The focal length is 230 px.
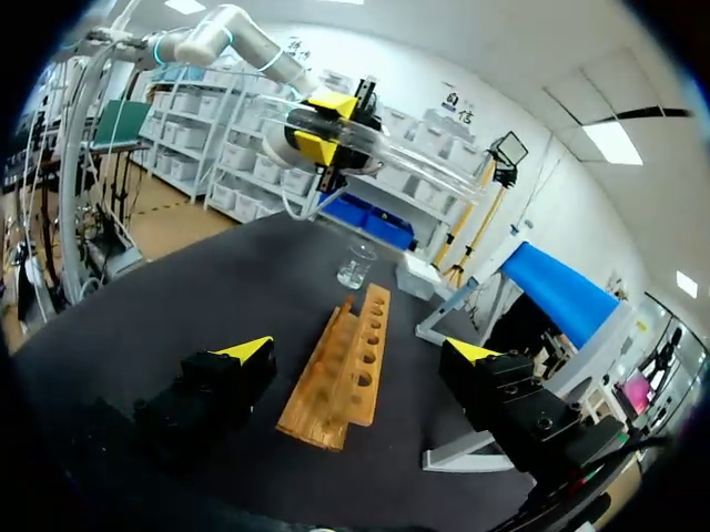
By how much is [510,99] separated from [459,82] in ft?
2.088

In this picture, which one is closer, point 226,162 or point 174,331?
point 174,331

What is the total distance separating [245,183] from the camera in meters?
2.238

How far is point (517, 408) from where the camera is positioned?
4.8cm

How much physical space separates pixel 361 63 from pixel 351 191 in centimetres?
151.5

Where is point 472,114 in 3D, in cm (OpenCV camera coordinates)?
(119.2, -154.3, 192.7)

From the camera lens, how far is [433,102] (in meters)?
1.956

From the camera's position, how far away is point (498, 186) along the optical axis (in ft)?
6.893

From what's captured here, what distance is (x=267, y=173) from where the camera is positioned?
1.951m

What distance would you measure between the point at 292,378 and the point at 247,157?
2.336 m

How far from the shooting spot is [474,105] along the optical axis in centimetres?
188.8

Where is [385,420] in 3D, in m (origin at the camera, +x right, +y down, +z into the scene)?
(0.032, 0.199, 0.239)

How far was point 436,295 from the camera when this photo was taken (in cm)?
69.1

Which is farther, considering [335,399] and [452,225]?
[452,225]

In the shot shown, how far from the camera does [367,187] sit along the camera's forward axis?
7.716ft

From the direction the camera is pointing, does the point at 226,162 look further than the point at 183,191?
No

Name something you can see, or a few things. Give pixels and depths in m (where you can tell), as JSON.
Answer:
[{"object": "desk", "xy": [166, 300], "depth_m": 0.236}, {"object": "clear tube", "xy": [427, 163]}, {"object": "wooden rack", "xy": [345, 366], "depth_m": 0.193}, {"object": "little glass beaker", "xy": [355, 263]}]

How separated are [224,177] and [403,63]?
2359mm
